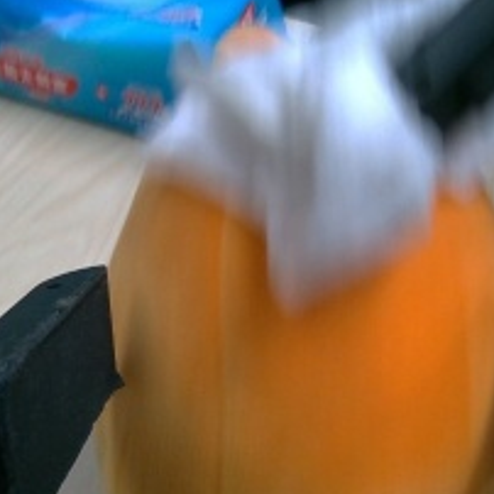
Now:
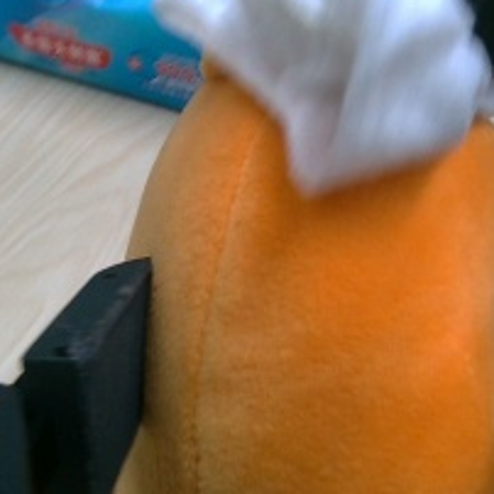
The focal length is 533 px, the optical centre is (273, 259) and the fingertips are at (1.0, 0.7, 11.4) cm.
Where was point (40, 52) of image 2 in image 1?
[6, 79]
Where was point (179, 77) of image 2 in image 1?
[146, 106]
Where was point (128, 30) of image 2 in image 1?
[95, 60]
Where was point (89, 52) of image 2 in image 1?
[55, 80]
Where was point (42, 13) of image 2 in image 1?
[9, 41]
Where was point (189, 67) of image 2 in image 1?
[155, 97]
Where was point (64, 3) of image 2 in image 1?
[31, 33]
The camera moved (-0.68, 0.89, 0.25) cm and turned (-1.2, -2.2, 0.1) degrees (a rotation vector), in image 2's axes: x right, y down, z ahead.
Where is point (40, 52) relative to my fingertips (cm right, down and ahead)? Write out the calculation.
Match in image 1: (6, 79)
Lens distortion: small
Without the rotation = (6, 79) rotated by (1.2, 2.2, -0.1) degrees = (29, 70)
Disparity in y = 70 - 52 = 18 px
Pixels from centre = 70 - 259 = -189 px
Depth = (focal length * move down - pixels from centre * move ahead) / disparity = (533 * 0.89 - (-189) * 0.25) / 18 = (474.37 - (-47.25)) / 18 = 521.62 / 18 = 29.0 cm
Right of the camera ≈ -12.8 cm
Down from the camera ≈ -11.3 cm
From the fingertips = (right, down, depth) - fingertips = (-12.8, -11.3, 29.0) - (1.0, 0.7, 11.4) = (-13.8, -12.0, 17.6) cm
Is that point where the fingertips would close? no
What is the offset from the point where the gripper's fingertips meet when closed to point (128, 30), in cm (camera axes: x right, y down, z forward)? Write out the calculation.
Match in image 1: (95, 60)
Lens distortion: small
Without the rotation = (95, 60) rotated by (1.2, 2.2, -0.1) degrees = (116, 50)
Disparity in y = 50 - 30 = 20 px
Pixels from centre = 50 - 259 = -209 px
Depth = (focal length * move down - pixels from centre * move ahead) / disparity = (533 * 0.89 - (-209) * 0.25) / 20 = (474.37 - (-52.25)) / 20 = 526.62 / 20 = 26.3 cm
Right of the camera = (x - centre x) * depth / focal length = (128 - 273) * 26.3 / 533 = -7.2 cm
Down from the camera = (y - centre y) * depth / focal length = (30 - 259) * 26.3 / 533 = -11.3 cm
From the fingertips = (right, down, depth) - fingertips = (-7.2, -11.3, 26.3) - (1.0, 0.7, 11.4) = (-8.2, -12.0, 14.9) cm
Is that point where the fingertips would close? no
